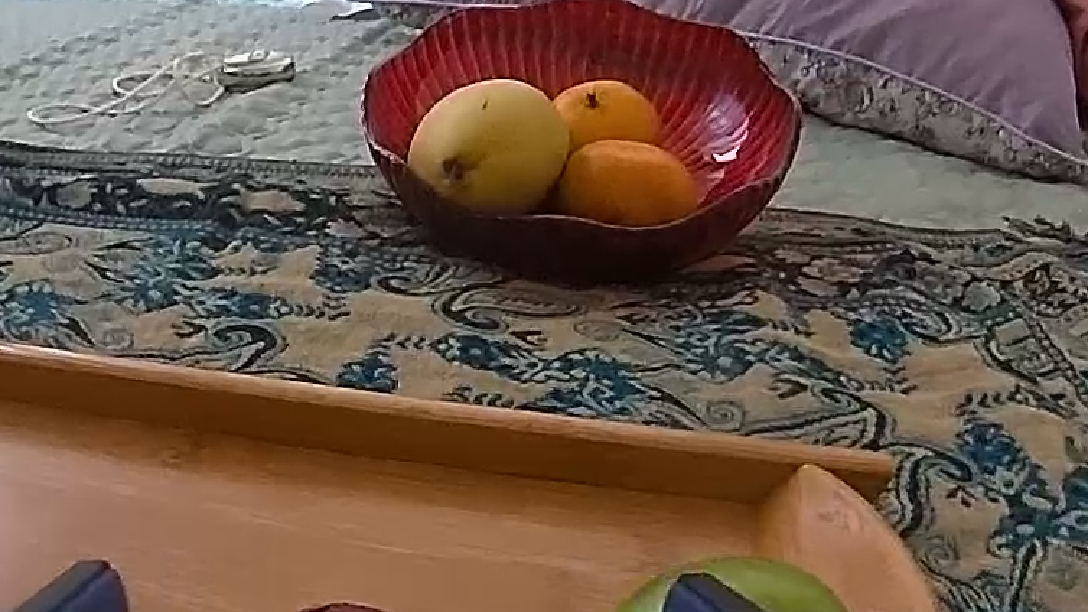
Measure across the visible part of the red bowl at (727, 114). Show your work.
Real span ~ 21.3 cm
Edges: (367, 140), (797, 140)
Span in the image = 797 - 367 = 430 px
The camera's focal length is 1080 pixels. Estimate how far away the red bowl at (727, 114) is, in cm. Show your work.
Distance = focal length * real span / span in the image = 1080 * 21.3 / 430 = 53.5 cm
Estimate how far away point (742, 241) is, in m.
0.523
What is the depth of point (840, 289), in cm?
46.6
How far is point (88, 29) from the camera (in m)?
1.075
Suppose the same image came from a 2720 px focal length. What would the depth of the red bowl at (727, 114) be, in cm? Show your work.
Distance = focal length * real span / span in the image = 2720 * 21.3 / 430 = 134.7 cm
